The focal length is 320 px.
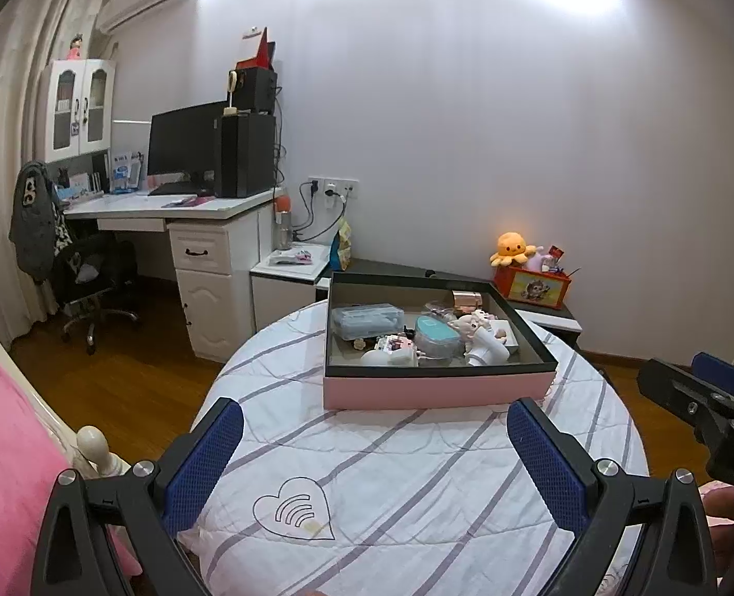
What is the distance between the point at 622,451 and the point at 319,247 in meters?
1.472

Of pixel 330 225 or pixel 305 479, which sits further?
pixel 330 225

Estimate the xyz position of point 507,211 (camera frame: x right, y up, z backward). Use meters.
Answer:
(0.668, 0.417, -1.386)

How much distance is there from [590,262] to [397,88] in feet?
4.299

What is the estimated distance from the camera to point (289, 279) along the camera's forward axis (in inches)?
50.90

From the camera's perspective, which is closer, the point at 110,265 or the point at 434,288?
the point at 434,288

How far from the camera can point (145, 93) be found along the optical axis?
1.339 m

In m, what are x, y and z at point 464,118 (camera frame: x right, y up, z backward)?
(0.436, 0.821, -1.238)

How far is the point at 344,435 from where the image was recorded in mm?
297

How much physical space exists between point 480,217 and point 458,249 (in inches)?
7.59

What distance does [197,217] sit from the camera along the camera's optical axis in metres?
1.054

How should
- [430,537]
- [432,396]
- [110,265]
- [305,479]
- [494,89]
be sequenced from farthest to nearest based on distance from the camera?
[110,265] > [494,89] > [432,396] > [305,479] > [430,537]

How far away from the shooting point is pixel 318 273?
1325mm

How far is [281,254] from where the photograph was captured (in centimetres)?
143.9

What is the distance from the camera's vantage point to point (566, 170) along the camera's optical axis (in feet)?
4.059

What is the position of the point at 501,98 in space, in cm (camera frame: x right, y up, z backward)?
(61.0, 92.4, -116.3)

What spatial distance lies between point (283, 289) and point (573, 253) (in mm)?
1439

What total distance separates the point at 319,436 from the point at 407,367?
11.3 centimetres

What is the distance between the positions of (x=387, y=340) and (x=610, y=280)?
1668 millimetres

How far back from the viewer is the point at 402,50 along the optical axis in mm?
1138

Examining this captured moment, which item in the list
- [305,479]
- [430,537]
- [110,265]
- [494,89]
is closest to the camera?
[430,537]

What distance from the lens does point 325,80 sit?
124.9 centimetres

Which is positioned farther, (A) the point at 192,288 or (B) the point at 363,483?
(A) the point at 192,288
